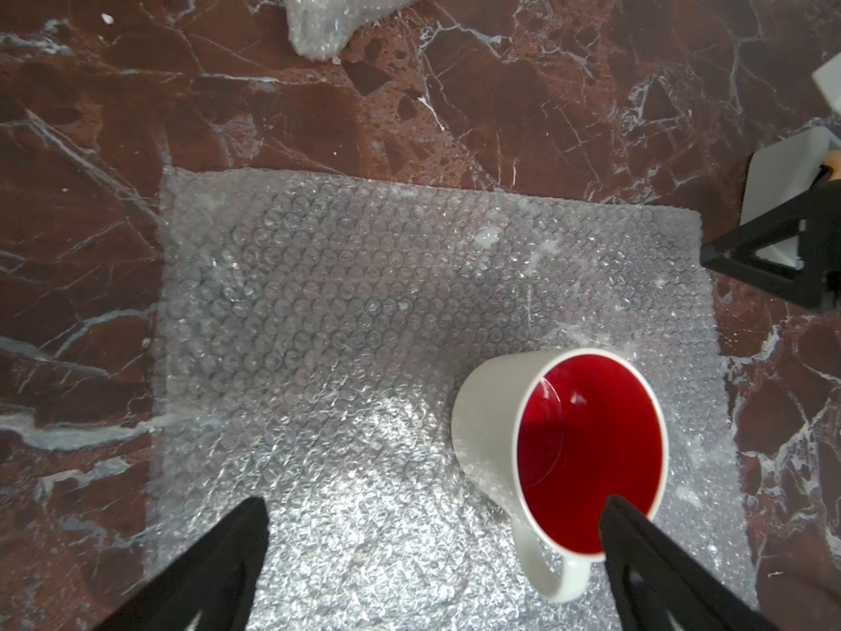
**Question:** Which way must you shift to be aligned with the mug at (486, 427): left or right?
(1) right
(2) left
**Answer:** 1

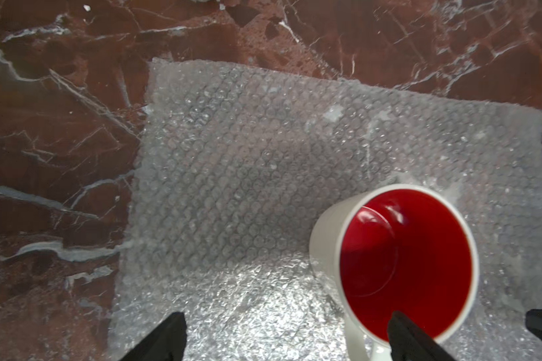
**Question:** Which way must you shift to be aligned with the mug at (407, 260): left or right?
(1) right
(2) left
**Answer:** 1

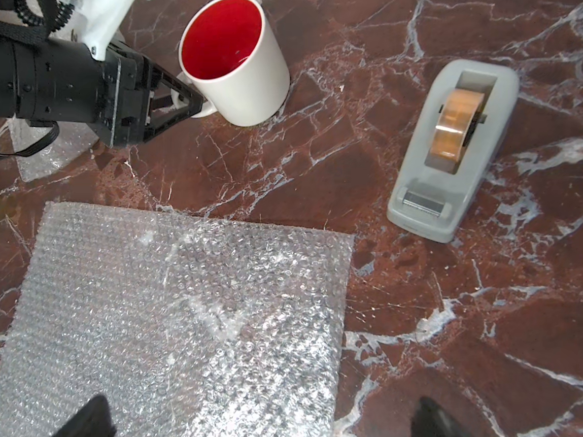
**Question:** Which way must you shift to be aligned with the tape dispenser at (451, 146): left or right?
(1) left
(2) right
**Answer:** 2

